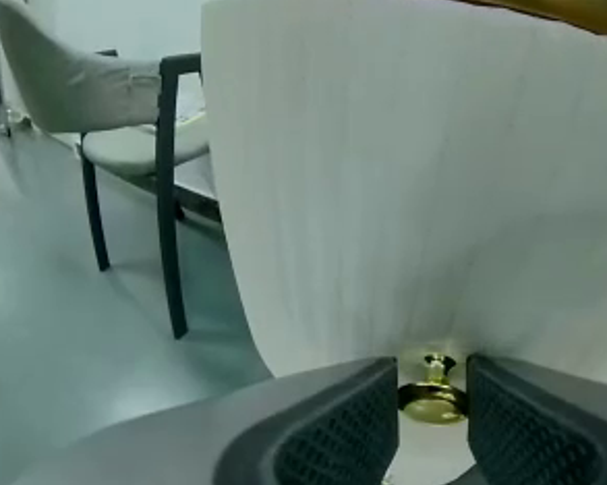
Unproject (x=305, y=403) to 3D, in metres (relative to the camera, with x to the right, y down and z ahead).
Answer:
(-0.001, 0.044, 0.087)

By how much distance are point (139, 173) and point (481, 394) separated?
0.776 m

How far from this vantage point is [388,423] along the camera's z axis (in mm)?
110

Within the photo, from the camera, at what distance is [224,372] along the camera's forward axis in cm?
78.8

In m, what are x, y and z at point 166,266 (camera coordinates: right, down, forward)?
(-0.322, 0.058, 0.776)

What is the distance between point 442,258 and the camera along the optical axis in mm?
95

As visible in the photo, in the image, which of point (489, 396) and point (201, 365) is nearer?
point (489, 396)

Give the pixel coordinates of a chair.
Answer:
[104, 108]

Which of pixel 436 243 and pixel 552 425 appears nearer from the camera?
pixel 552 425

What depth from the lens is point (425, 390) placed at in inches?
4.24

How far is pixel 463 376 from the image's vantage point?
0.105 meters

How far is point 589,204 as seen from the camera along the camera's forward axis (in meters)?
0.065

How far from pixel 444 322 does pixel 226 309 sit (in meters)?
0.898

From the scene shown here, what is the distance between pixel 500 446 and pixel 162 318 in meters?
0.978

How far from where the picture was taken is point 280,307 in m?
0.147

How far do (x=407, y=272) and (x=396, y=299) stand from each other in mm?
12

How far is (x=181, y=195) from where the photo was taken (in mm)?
1359

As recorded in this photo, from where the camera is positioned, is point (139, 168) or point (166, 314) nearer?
point (139, 168)

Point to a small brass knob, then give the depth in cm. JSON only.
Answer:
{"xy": [429, 394], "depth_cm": 10.6}
